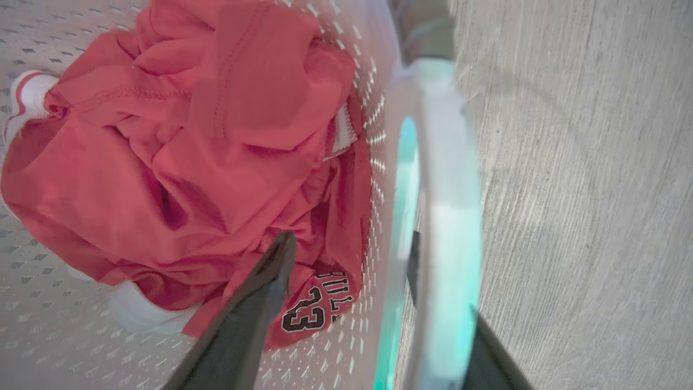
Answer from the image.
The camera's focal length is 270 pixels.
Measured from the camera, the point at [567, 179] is 209 mm away.
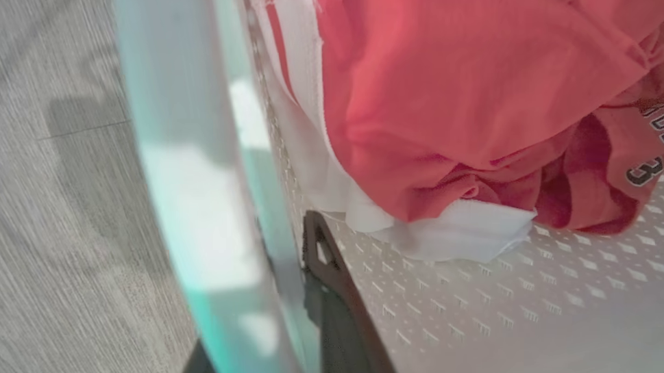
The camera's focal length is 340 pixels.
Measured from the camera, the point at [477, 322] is 154 mm away.
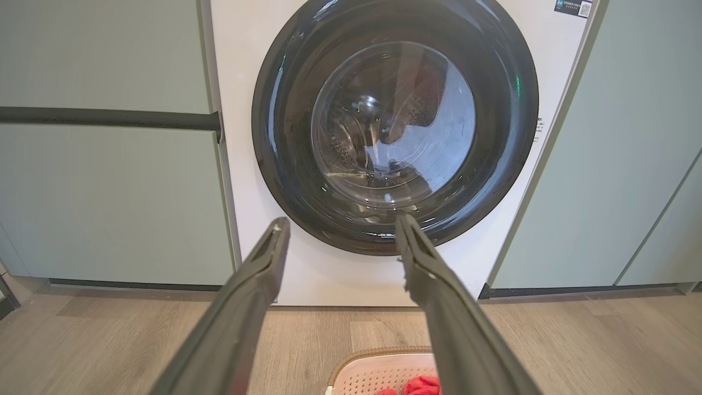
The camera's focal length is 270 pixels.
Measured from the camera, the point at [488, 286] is 722 mm away.
